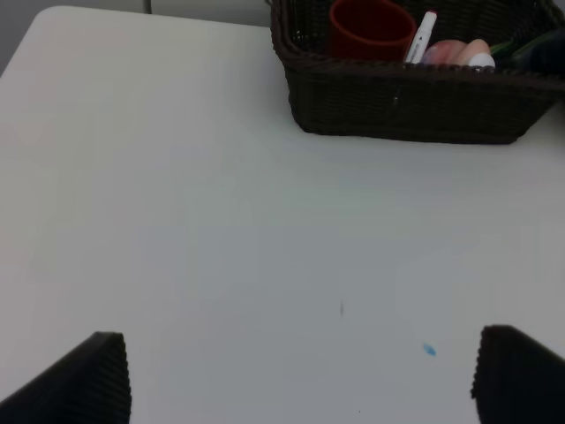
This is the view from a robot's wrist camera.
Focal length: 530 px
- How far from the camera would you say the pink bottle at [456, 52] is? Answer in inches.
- 22 in
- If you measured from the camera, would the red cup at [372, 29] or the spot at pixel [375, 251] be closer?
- the spot at pixel [375, 251]
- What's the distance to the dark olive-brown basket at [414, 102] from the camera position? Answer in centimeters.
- 50 cm
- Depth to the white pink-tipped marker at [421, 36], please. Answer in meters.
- 0.54 m
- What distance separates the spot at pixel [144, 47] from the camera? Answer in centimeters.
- 62 cm
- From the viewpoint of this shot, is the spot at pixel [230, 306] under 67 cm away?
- yes
